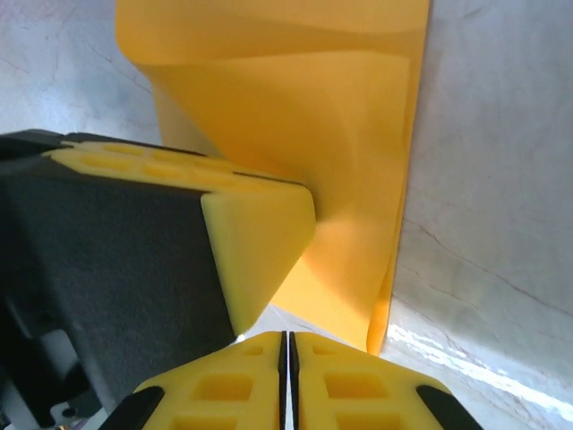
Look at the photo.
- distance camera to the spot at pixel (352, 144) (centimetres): 9
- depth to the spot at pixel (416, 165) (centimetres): 8
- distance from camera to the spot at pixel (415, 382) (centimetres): 6
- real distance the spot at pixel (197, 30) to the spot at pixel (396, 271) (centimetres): 9
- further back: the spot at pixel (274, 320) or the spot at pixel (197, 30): spot at pixel (274, 320)
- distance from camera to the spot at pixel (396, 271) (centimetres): 10
